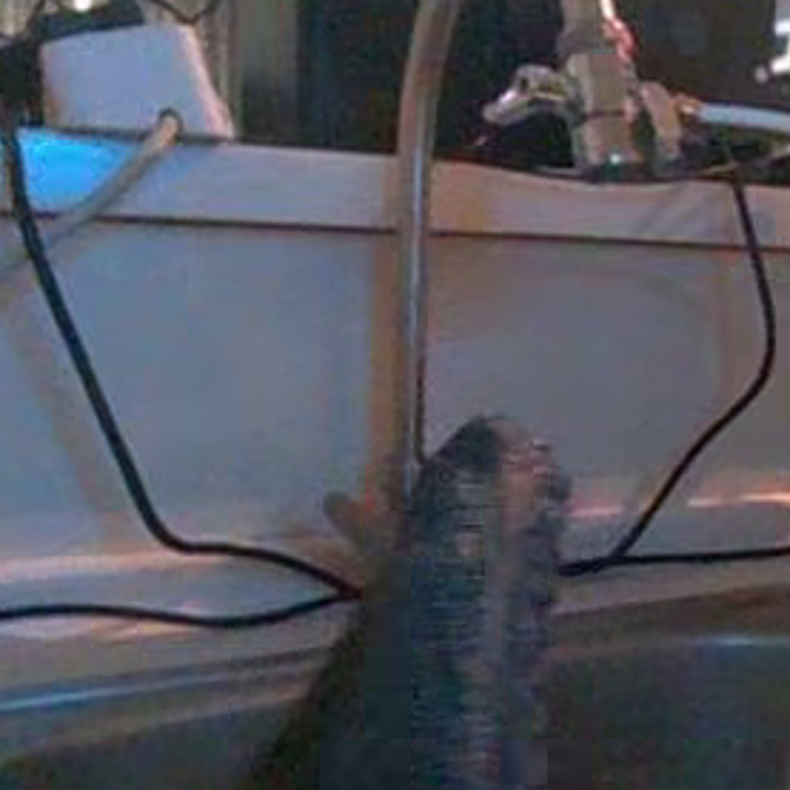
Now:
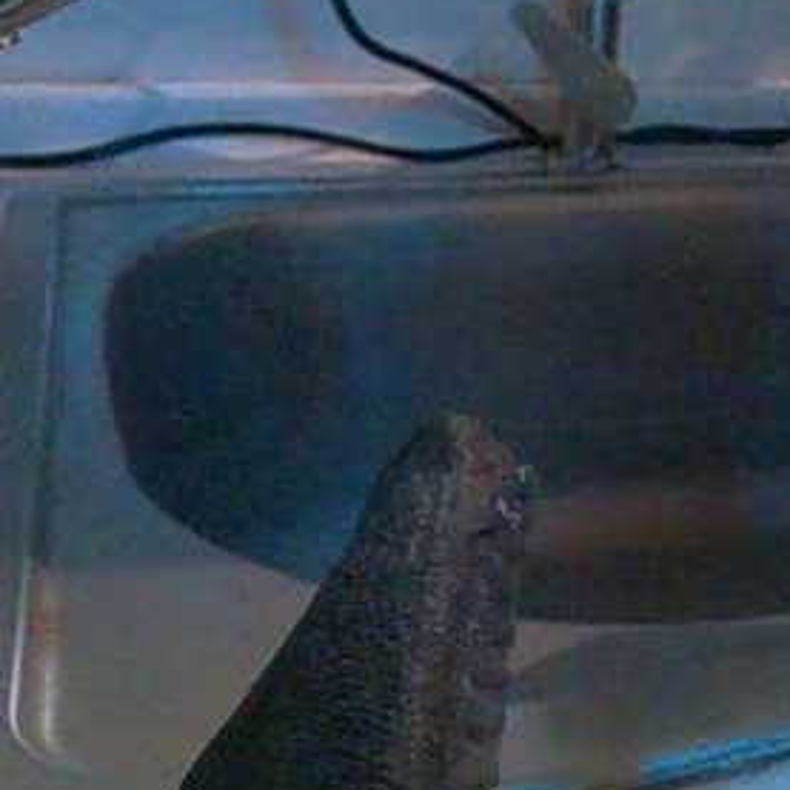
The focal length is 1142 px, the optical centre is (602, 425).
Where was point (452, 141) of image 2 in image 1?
[267, 603]
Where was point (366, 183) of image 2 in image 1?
[173, 679]
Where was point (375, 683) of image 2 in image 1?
on the gripper
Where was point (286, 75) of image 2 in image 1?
[97, 552]
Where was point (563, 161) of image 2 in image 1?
hidden
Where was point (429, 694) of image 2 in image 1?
on the gripper
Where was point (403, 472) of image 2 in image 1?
on the gripper
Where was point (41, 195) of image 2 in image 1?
out of view
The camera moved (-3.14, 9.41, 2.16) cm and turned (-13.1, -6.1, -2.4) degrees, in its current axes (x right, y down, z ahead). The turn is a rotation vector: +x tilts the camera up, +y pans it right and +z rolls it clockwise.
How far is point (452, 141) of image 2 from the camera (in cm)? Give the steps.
Match in image 1: (267, 603)
Lens distortion: small
With the camera's turn undone = (267, 603) rotated by (13.1, 6.1, 2.4) degrees = (397, 328)
Shift in y = 328 − 141 = 187 px
Pixels from centre = 328 − 425 = -97 px
Depth = (focal length × move down − pixels from centre × move ahead) ÷ shift = (1142 × 9.41 − (-97) × 2.16) ÷ 187 = (10746.22 − (-209.52)) ÷ 187 = 10955.74 ÷ 187 = 58.6 cm
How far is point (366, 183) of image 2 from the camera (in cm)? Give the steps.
Match in image 1: (173, 679)
Lens distortion: small
With the camera's turn undone = (173, 679) rotated by (13.1, 6.1, 2.4) degrees = (311, 395)
Shift in y = 395 − 183 = 212 px
Pixels from centre = 395 − 425 = -30 px
Depth = (focal length × move down − pixels from centre × move ahead) ÷ shift = (1142 × 9.41 − (-30) × 2.16) ÷ 212 = (10746.22 − (-64.8)) ÷ 212 = 10811.02 ÷ 212 = 51.0 cm
